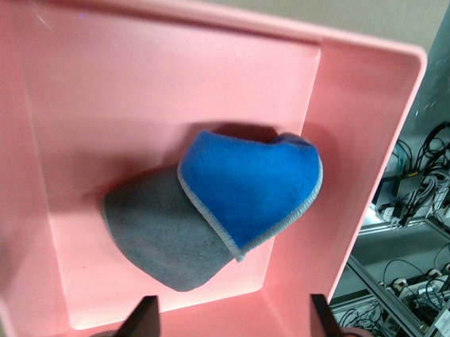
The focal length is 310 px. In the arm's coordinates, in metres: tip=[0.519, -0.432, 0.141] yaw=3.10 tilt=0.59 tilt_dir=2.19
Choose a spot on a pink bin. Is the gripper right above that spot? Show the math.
Pink bin: pixel (374, 143)
Spot straight below the gripper: (195, 214)
Gap right in the picture ~ 0.132 m
Gap up in the picture ~ 0.046 m
Picture right, in the arm's axes = (cos(yaw), sin(yaw)) = (cos(3.10), sin(3.10)) = (-0.999, 0.042)
Picture up, in the arm's axes = (-sin(yaw), cos(yaw)) = (-0.042, -0.999)
Move = gap right * picture right + gap up * picture up = 0.132 * (-0.999, 0.042) + 0.046 * (-0.042, -0.999) = (-0.134, -0.040) m
Target = tip + move = (0.519, -0.432) + (-0.134, -0.040) = (0.385, -0.472) m
Length of the move = sqrt((-0.134)**2 + (-0.040)**2) = 0.140 m
Lined up (within 0.02 m)? 0.140 >= 0.02, so no
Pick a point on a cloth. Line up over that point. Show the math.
Cloth: pixel (214, 214)
Spot straight below the gripper: (195, 214)
Gap right in the picture ~ 0.012 m
Gap up in the picture ~ 0.002 m
Picture right, in the arm's axes = (cos(yaw), sin(yaw)) = (cos(3.10), sin(3.10)) = (-0.999, 0.042)
Picture up, in the arm's axes = (-sin(yaw), cos(yaw)) = (-0.042, -0.999)
Move = gap right * picture right + gap up * picture up = 0.012 * (-0.999, 0.042) + 0.002 * (-0.042, -0.999) = (-0.012, -0.001) m
Target = tip + move = (0.519, -0.432) + (-0.012, -0.001) = (0.507, -0.433) m
Length of the move = sqrt((-0.012)**2 + (-0.001)**2) = 0.012 m
Lined up to begin with (within 0.02 m)? 0.012 < 0.02, so yes
